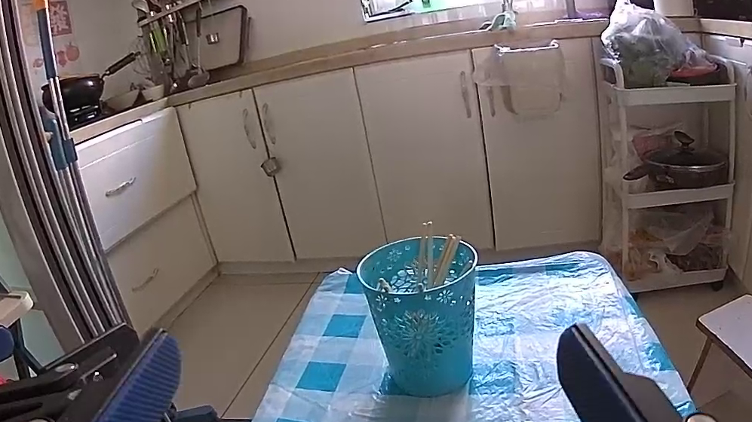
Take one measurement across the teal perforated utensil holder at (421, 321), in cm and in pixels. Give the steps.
Actual size ~ 18.8 cm
Opposite edges: (411, 394), (418, 239)
Apparent size = sqrt((418 - 411)**2 + (394 - 239)**2) = 155 px
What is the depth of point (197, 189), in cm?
171.5
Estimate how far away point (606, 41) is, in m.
1.038
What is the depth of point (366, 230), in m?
1.612
